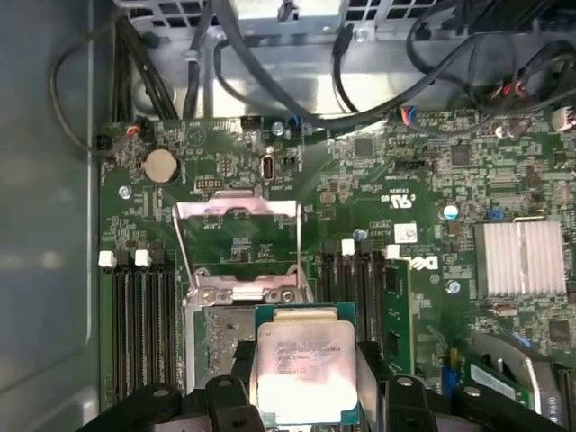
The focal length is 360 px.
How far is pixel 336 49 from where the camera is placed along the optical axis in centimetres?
22.8

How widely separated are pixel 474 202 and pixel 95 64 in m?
0.246

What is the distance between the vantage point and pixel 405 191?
0.214 meters

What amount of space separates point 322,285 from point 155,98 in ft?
0.521

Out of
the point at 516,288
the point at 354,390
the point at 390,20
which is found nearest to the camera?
the point at 354,390

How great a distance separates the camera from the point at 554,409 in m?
0.138

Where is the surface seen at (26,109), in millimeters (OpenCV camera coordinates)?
(-118, -50, 160)

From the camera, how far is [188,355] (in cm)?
20.8

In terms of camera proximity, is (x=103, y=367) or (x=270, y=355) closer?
(x=270, y=355)

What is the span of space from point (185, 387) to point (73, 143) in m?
0.153

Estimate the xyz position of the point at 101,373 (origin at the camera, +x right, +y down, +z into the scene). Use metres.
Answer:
(-0.109, 0.091, 0.209)

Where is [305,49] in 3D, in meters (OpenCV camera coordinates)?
(0.013, -0.112, 0.233)

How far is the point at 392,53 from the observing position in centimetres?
23.4

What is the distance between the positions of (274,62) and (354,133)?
0.073 meters

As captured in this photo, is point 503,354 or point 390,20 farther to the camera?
point 390,20

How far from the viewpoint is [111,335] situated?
0.690 feet

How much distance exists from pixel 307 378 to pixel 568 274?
0.171 m

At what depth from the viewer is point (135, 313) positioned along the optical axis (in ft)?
0.687

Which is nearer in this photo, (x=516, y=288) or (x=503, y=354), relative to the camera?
(x=503, y=354)

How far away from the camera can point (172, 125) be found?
0.219 m

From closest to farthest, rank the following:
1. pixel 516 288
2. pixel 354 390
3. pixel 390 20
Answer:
pixel 354 390 → pixel 516 288 → pixel 390 20

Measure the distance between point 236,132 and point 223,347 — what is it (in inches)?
5.04

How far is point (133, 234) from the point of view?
215 mm
